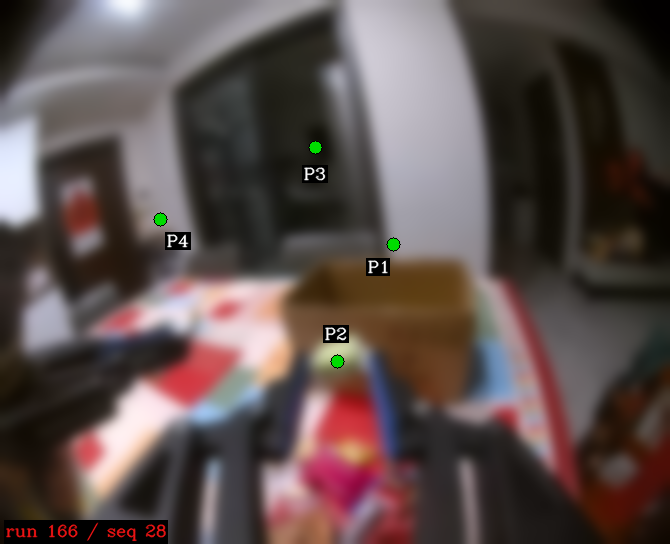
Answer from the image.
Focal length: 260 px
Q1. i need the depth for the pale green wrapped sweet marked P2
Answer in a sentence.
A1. The camera sees the pale green wrapped sweet marked P2 at a depth of 0.12 m.

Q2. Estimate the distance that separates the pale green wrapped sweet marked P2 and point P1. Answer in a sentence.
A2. Going straight from the pale green wrapped sweet marked P2 to point P1 covers 1.40 m.

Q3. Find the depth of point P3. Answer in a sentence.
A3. The distance from the camera to point P3 comes out to 3.38 m.

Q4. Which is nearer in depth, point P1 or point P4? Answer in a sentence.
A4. Out of point P1 and point P4, closest to the camera is point P1.

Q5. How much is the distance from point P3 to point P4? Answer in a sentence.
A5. The segment joining point P3 and point P4 has a length of 2.39 m.

